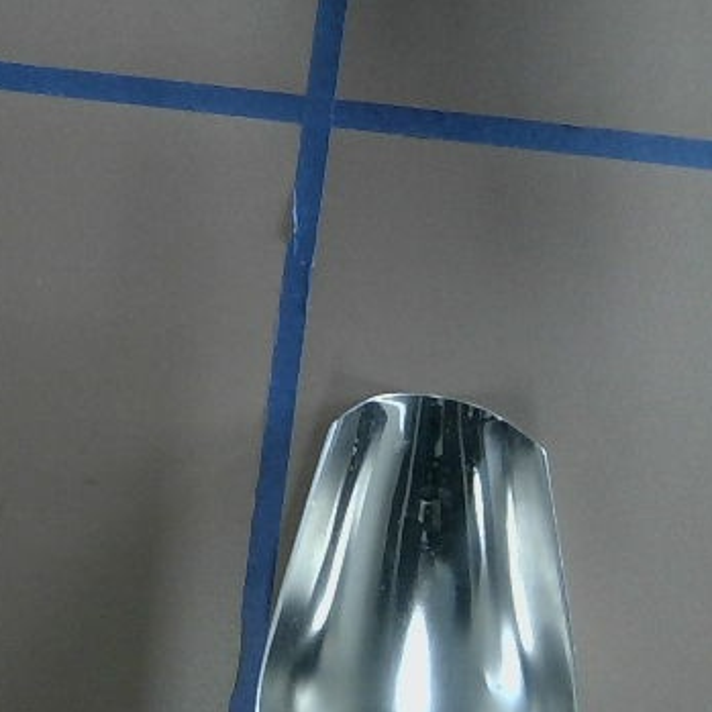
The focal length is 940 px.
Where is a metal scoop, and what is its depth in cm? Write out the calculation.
Position in the image: (417, 708)
Edge pixels: (274, 620), (566, 620)
Size in the image = 566 - 274 = 292 px
True size ~ 9.6 cm
Distance = focal length * true size / size in the image = 940 * 9.6 / 292 = 30.9 cm
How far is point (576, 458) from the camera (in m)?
0.324
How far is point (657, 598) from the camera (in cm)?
32.3
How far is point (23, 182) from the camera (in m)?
0.330
